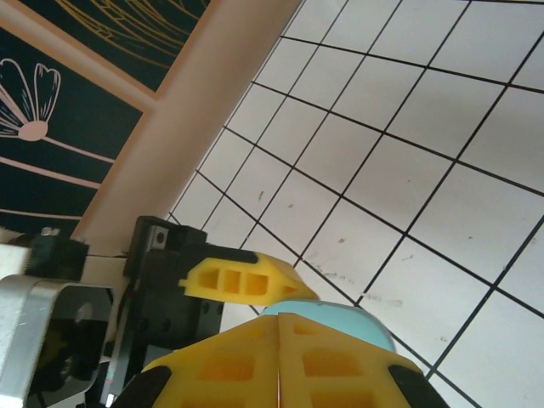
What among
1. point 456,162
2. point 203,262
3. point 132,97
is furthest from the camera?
point 132,97

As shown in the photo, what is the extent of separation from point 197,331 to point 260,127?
0.444 m

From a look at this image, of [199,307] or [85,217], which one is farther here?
[85,217]

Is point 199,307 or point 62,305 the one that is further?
point 199,307

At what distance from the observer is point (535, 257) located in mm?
309

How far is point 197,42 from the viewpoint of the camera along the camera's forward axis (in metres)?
0.624

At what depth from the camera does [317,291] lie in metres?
0.429

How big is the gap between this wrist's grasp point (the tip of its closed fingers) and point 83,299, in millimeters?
73

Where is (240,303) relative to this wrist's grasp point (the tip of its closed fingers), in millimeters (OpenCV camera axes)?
(-17, 11, 65)

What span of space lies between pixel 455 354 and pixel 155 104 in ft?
1.980

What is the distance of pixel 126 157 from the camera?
0.638m

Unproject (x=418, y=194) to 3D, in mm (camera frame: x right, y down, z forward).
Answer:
(172, -16, 391)

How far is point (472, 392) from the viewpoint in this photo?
0.307m

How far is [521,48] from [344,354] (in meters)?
0.455

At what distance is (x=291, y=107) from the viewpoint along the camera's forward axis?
55.7cm

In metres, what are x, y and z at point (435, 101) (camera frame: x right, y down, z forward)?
(0.203, -0.131, 0.413)

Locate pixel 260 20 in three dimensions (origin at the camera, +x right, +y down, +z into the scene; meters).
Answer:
(-0.023, -0.379, 0.677)

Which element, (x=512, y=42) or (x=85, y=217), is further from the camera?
(x=85, y=217)

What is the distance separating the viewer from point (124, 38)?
55.2 centimetres

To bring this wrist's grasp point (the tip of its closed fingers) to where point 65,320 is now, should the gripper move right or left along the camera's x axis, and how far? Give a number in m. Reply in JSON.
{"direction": "left", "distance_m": 0.071}

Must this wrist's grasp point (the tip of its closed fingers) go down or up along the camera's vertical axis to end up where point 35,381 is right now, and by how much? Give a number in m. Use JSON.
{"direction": "down", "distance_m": 0.020}

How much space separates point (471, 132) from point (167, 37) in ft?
1.676

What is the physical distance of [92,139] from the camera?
0.588m

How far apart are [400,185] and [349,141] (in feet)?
0.336

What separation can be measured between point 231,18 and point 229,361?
69.8cm

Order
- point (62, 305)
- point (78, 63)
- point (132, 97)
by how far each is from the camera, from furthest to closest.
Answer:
point (132, 97), point (78, 63), point (62, 305)

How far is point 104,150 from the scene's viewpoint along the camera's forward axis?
61.0 cm
